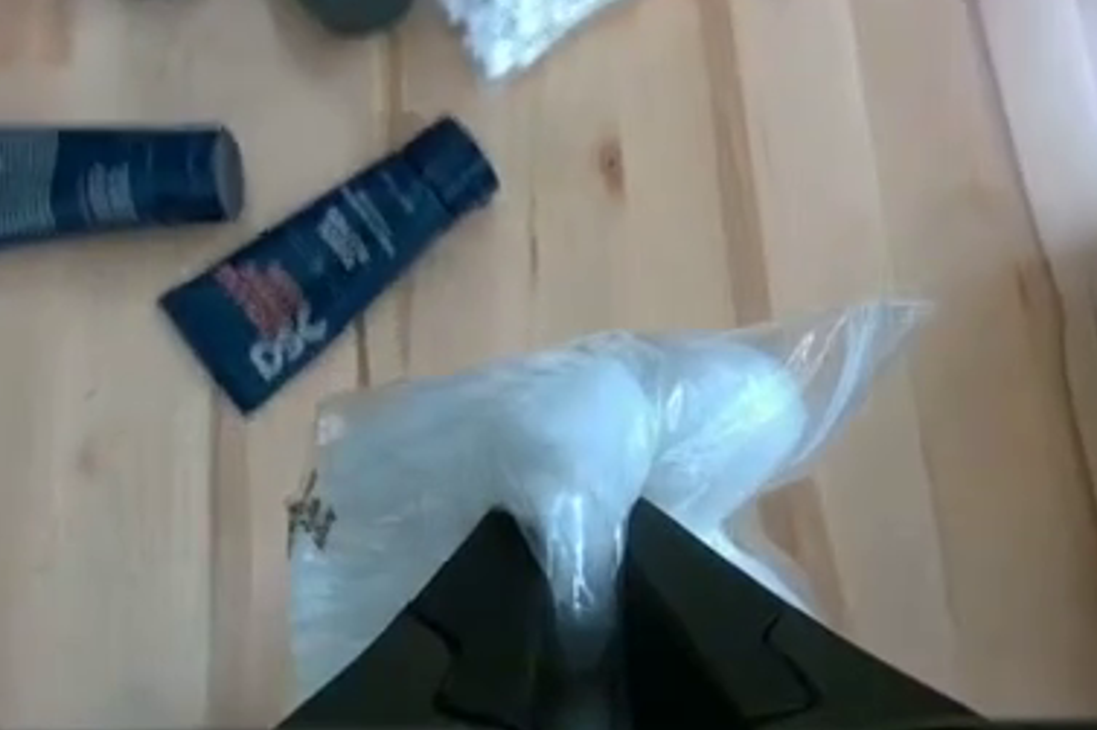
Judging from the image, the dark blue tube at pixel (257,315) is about 10.2 centimetres long.
